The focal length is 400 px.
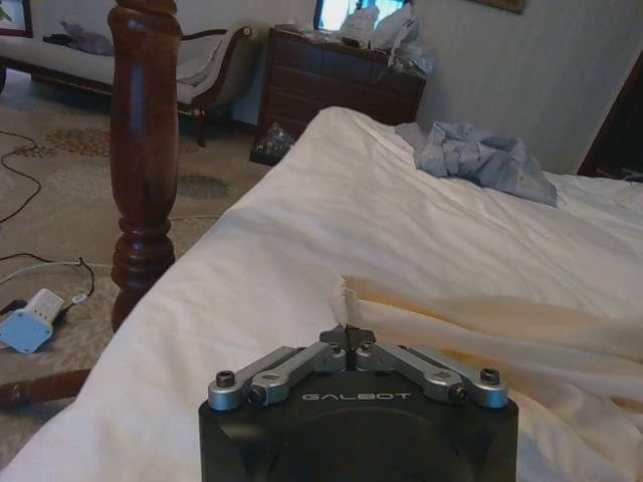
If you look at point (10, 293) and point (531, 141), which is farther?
point (531, 141)

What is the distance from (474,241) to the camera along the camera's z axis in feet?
2.112

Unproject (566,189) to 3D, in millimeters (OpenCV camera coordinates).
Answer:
(824, -193, 1344)

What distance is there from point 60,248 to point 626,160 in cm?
380.5

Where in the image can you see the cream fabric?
(503, 332)

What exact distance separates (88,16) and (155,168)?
12.046 ft

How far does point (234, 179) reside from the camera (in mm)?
2483

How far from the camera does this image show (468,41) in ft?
10.268

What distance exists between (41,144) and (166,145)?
2.236 m

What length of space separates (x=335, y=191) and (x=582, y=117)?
3492 millimetres

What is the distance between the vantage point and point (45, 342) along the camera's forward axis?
40.86 inches

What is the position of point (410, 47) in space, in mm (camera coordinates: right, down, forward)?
(604, -1391, 2769)

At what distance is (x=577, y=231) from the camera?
840 millimetres

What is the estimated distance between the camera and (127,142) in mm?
557

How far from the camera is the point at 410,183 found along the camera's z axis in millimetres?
883

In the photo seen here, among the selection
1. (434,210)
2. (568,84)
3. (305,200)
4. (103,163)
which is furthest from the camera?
(568,84)

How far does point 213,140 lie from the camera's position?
312.0 centimetres

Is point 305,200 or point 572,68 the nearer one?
point 305,200
